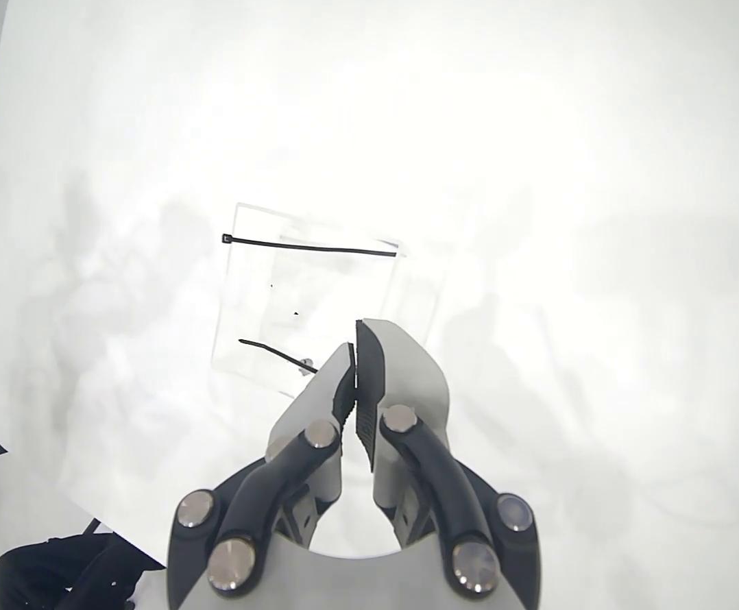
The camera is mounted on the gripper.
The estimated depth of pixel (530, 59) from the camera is 170 millimeters.
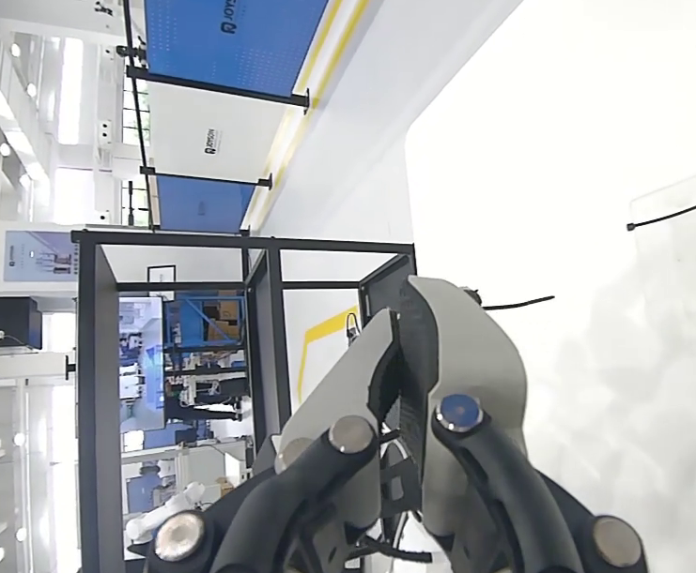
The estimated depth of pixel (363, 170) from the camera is 2497 millimeters.
